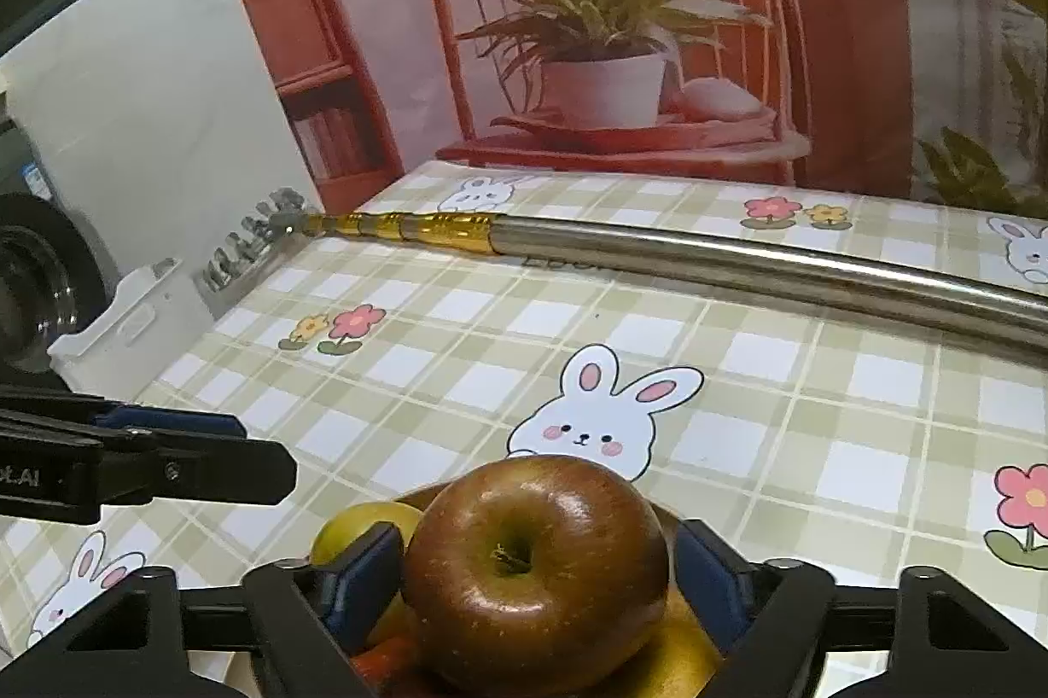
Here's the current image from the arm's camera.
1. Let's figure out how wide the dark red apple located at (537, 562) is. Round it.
0.05 m
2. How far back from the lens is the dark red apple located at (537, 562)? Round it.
0.12 m
